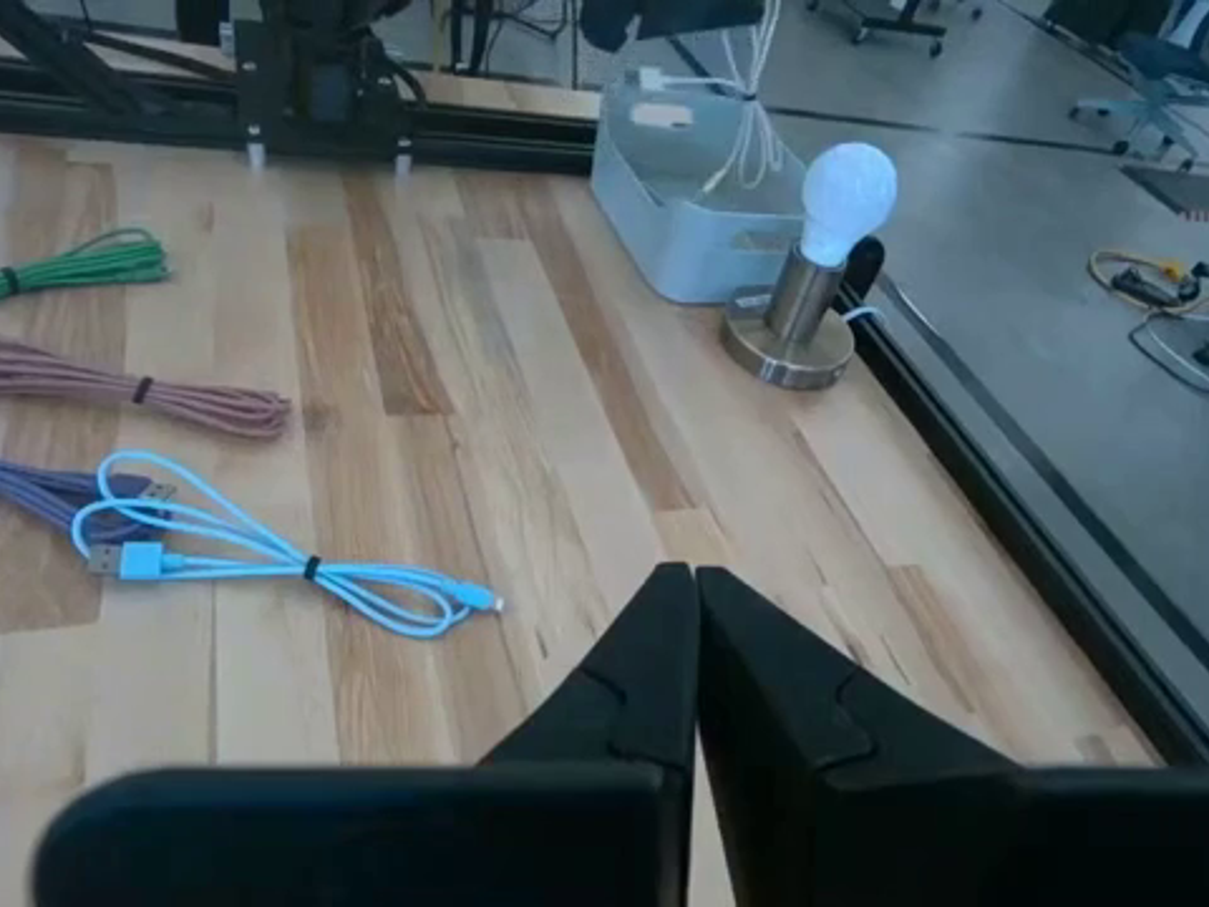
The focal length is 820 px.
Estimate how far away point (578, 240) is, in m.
0.64
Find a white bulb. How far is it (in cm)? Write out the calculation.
Pixel: (852, 187)
Opposite edges: (847, 256), (852, 145)
Span in the image = √((852 − 847)² + (256 − 145)²) = 111 px
True span ≈ 6.8 cm
Distance = focal length × true span / span in the image = 820 × 6.8 / 111 = 50.2 cm
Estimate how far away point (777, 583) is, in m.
0.45
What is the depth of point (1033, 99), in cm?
466.2
